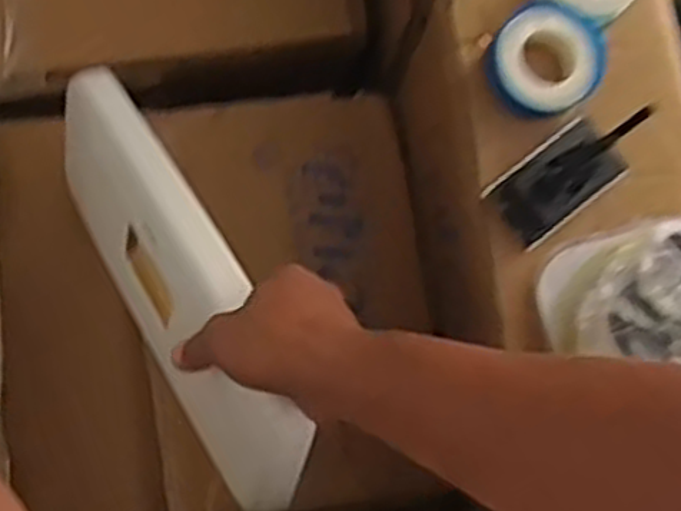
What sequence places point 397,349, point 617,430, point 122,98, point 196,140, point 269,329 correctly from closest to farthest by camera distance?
point 617,430
point 397,349
point 269,329
point 122,98
point 196,140

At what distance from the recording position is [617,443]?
0.36m

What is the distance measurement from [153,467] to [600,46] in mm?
453

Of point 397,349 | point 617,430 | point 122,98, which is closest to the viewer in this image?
point 617,430

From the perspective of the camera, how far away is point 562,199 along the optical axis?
59.3cm

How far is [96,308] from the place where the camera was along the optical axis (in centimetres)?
77.4

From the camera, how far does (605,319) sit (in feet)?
1.80

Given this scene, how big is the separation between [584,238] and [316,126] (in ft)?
0.92

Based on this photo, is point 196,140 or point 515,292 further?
point 196,140

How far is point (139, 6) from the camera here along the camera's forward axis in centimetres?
84.4

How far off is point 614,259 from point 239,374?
0.23 meters

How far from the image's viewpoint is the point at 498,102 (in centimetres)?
63.2

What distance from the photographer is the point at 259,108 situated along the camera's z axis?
81.5 centimetres

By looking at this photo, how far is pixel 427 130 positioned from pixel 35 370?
36.1 cm

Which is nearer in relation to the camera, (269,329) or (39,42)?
(269,329)

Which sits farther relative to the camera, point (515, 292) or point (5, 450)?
point (5, 450)

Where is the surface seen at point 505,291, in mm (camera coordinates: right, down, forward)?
(103, 22, 610)

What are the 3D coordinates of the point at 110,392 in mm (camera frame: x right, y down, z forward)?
(-185, 111, 761)

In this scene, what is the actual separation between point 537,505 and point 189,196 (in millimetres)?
321

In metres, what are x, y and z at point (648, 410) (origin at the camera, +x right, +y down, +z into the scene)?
(0.110, 0.055, 0.352)

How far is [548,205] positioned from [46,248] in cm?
41.0

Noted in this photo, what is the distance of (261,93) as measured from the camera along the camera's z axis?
2.705 feet

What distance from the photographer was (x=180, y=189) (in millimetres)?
628
